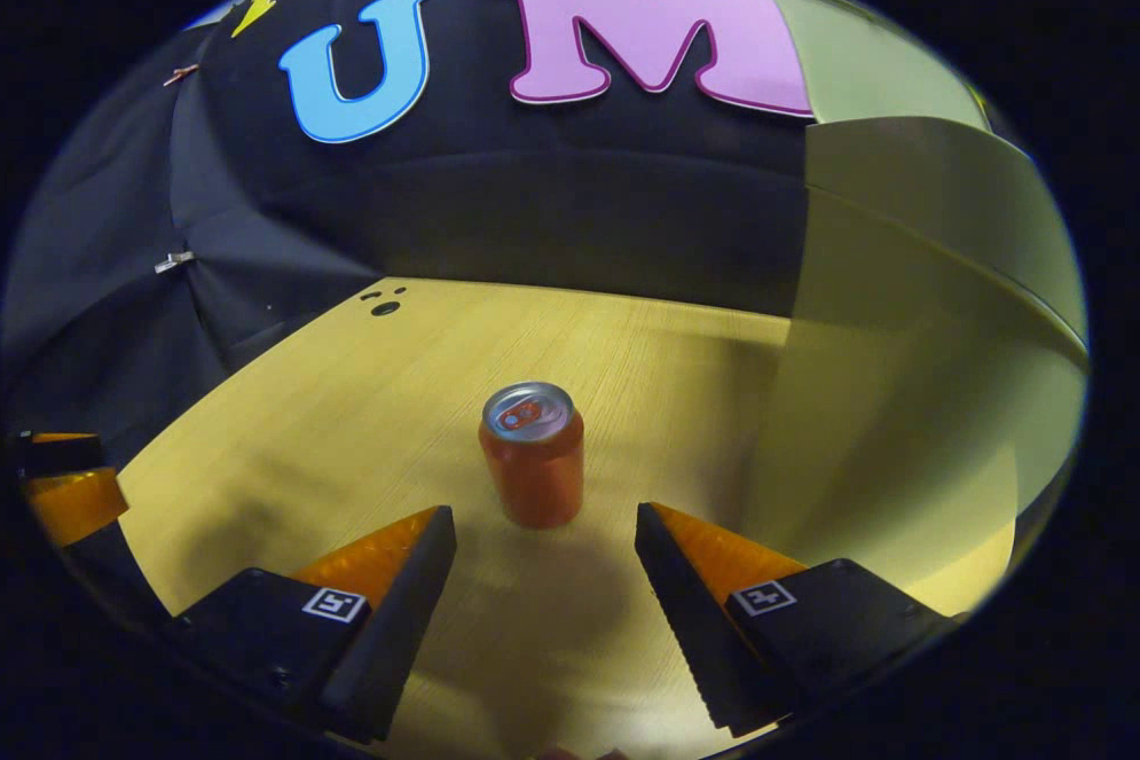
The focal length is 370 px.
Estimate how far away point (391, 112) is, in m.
0.362
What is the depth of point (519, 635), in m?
0.170
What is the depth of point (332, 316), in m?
0.618
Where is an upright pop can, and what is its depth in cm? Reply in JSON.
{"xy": [532, 456], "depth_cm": 19.4}
